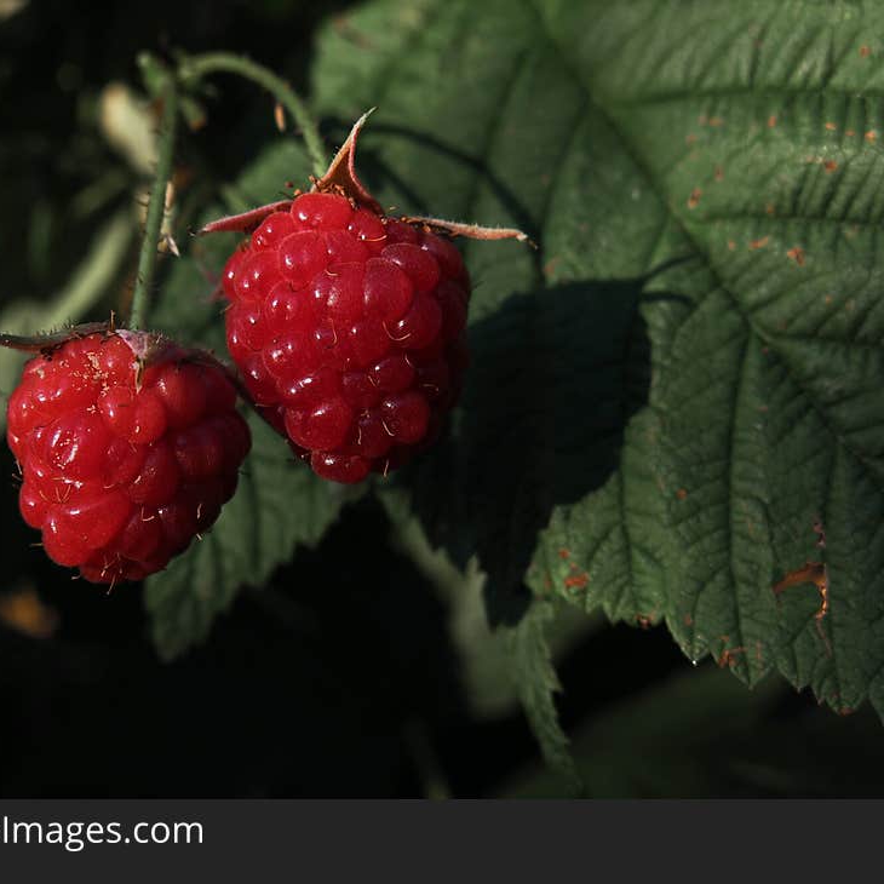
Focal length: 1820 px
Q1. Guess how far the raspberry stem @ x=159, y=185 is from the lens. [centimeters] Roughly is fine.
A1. 14 cm

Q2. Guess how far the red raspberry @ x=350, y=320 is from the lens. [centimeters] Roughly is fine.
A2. 13 cm

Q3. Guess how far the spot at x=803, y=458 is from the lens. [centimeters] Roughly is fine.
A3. 14 cm

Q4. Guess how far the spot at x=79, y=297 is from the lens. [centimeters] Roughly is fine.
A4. 19 cm

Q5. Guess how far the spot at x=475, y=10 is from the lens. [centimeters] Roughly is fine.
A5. 17 cm

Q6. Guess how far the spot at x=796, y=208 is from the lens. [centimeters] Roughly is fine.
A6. 14 cm

